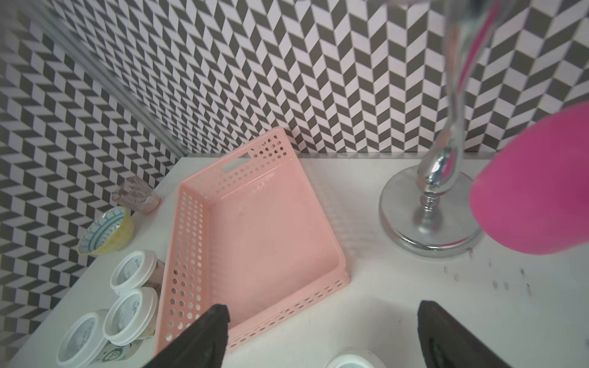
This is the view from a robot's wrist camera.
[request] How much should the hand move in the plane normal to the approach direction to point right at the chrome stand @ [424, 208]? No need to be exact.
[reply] right: 17 cm, down: 7 cm
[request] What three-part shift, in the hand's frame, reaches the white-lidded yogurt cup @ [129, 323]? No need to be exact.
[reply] left: 25 cm, down: 19 cm, forward: 11 cm
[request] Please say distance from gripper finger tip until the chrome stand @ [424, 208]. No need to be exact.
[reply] 27 cm
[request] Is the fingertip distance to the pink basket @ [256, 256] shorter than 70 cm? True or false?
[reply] true
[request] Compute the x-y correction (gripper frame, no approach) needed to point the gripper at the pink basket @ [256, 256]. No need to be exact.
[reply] left: 10 cm, down: 17 cm
